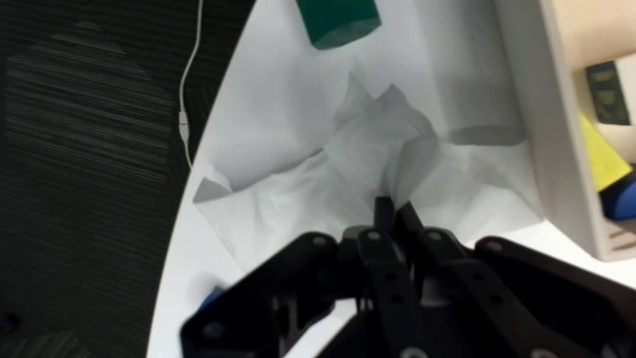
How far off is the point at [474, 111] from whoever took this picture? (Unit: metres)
around 0.201 meters

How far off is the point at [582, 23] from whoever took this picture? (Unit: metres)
around 0.182 meters

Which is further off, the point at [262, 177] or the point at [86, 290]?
the point at [86, 290]

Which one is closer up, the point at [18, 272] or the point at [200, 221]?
the point at [200, 221]

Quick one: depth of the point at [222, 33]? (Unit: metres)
around 0.997 meters

